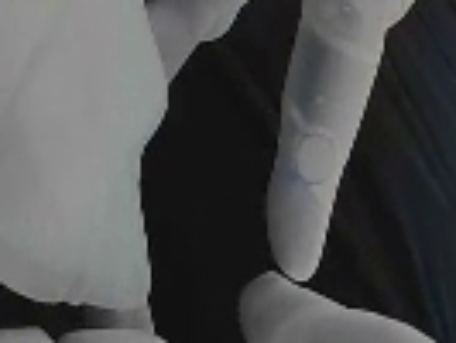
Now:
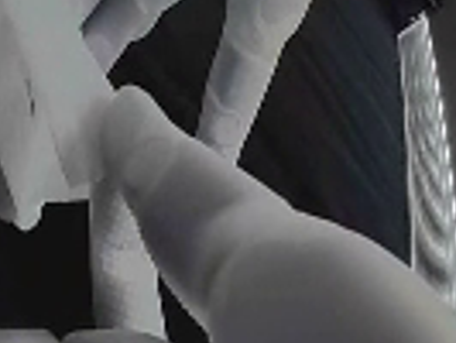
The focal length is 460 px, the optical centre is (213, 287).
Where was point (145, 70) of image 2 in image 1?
[222, 63]
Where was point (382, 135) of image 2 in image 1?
out of view
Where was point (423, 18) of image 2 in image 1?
out of view
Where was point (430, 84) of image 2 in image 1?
out of view
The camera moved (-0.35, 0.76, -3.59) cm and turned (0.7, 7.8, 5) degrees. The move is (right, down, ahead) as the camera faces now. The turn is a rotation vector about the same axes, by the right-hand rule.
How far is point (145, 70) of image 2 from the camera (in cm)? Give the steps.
Same point in image 1: (222, 63)
Lens distortion: too large to triangulate
Depth by eye ≈ 94.1 cm
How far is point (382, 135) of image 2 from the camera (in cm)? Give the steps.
Same point in image 1: out of view, so can't triangulate
Depth by eye ≈ 190.6 cm
